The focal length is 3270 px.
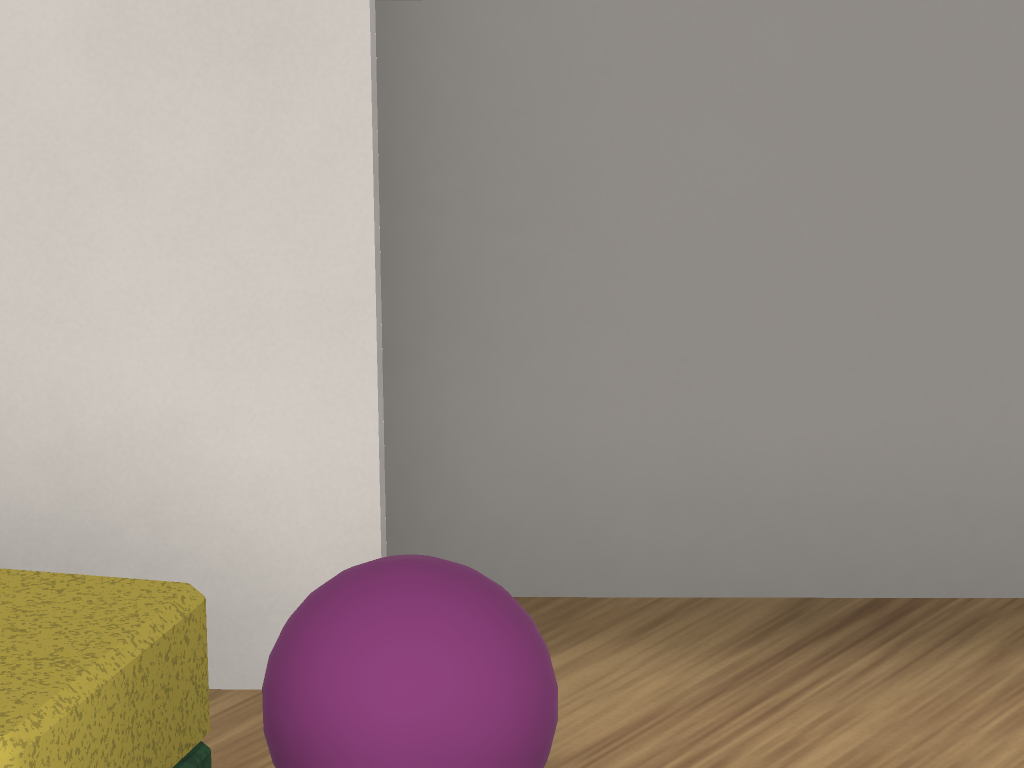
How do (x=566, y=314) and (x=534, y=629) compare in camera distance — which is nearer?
(x=534, y=629)

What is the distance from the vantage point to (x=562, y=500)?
0.514 metres

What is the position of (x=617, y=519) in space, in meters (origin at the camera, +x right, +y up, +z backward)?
(0.017, -0.021, -0.514)

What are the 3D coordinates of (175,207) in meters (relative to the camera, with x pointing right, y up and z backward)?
(-0.050, 0.026, -0.488)

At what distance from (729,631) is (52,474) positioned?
0.113m

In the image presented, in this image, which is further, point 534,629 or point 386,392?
point 386,392

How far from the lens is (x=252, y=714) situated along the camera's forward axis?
1.624ft

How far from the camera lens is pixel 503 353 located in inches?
20.03

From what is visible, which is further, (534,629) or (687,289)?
(687,289)

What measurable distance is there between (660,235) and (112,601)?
0.351 ft

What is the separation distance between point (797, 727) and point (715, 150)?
88 millimetres

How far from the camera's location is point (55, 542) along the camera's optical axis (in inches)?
19.75

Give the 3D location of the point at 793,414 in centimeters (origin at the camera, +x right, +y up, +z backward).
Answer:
(4.4, -0.5, -50.9)

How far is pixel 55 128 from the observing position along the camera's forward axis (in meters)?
0.486

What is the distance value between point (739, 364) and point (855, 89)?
4.6 cm

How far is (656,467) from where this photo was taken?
0.512 metres

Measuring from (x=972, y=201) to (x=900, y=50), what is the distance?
2.6cm

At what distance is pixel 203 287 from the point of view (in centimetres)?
49.1

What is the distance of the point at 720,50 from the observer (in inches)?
19.52

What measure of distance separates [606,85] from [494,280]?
35mm

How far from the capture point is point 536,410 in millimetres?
511
